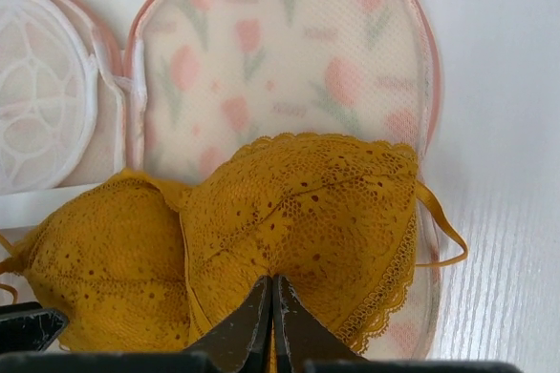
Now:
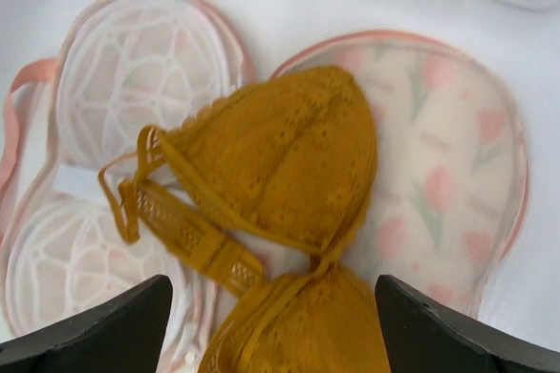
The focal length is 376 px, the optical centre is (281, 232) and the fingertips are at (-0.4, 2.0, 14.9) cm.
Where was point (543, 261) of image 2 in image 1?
[477, 115]
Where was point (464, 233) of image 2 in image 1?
[385, 119]
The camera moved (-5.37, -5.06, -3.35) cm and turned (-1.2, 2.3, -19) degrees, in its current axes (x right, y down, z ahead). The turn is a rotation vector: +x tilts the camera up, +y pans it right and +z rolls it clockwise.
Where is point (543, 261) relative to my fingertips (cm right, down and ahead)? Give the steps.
Match in image 1: (477, 115)
Lens distortion: small
Corrected for the turn = (477, 115) rotated by (1.2, -2.3, 19) degrees = (487, 176)
Parallax in y = 176 - 261 = -85 px
Pixels from centre = 176 - 232 = -56 px
Depth = (focal length * move down - pixels from centre * move ahead) / parallax = (376 * (-5.06) - (-56) * (-3.35)) / (-85) = (-1902.56 - 187.6) / (-85) = -2090.16 / (-85) = 24.6 cm
Right of the camera ~ 17.4 cm
Down from the camera ~ 2.0 cm
From the fingertips = (right, down, depth) - fingertips = (17.4, 2.0, 24.6) - (-0.4, 2.0, 14.9) = (17.8, 0.0, 9.7) cm
Between the fingers? no
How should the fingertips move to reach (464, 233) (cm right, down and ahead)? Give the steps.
Match in image 1: (385, 119)
Lens distortion: small
Corrected for the turn = (385, 119) rotated by (1.2, -2.3, 19) degrees = (402, 149)
Parallax in y = 149 - 233 = -84 px
Pixels from centre = 149 - 232 = -83 px
Depth = (focal length * move down - pixels from centre * move ahead) / parallax = (376 * (-5.06) - (-83) * (-3.35)) / (-84) = (-1902.56 - 278.05) / (-84) = -2180.61 / (-84) = 26.0 cm
Right of the camera = (x - centre x) * depth / focal length = (464 - 281) * 26.0 / 376 = 12.7 cm
Down from the camera = (y - centre y) * depth / focal length = (233 - 232) * 26.0 / 376 = 0.1 cm
From the fingertips = (right, down, depth) - fingertips = (12.7, 0.1, 26.0) - (-0.4, 2.0, 14.9) = (13.1, -1.9, 11.1) cm
Between the fingers? no
